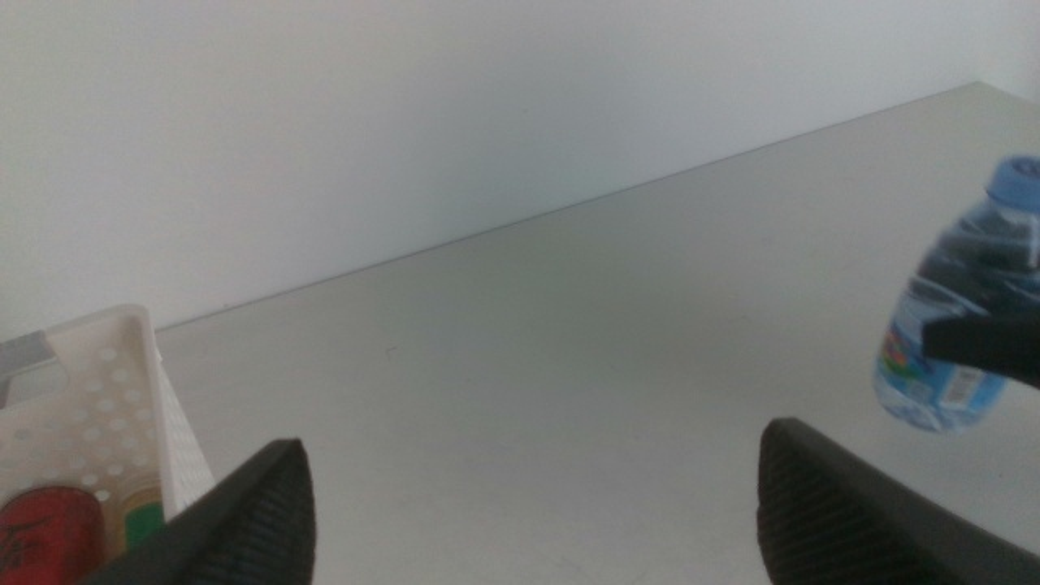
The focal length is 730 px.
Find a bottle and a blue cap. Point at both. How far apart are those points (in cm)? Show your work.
Bottle: pixel (977, 278), depth ≈ 35.7 cm
Blue cap: pixel (1013, 189), depth ≈ 34.6 cm
Offset in the image plane ≈ 4.3 cm
Depth offset = 35.7 - 34.6 = 1.1 cm
Total distance = √(offset in the image plane² + depth offset²) = √(4.3² + 1.1²) = 4.4 cm
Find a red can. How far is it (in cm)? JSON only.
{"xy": [52, 520], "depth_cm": 41.7}
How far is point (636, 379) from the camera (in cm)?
52.2
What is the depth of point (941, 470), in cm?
43.7
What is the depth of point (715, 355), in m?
0.53
